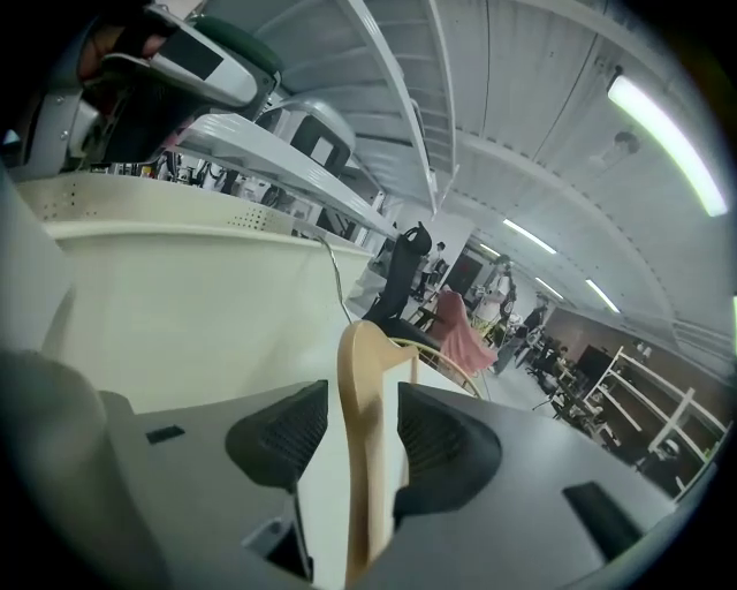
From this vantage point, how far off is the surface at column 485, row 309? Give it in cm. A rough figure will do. 189 cm
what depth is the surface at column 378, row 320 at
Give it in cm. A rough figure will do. 108 cm
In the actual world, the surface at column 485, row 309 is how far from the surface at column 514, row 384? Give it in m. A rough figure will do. 1.93 m
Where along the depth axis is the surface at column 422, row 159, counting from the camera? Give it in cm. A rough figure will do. 71 cm
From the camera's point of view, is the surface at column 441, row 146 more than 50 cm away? Yes
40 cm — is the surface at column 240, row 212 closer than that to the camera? Yes
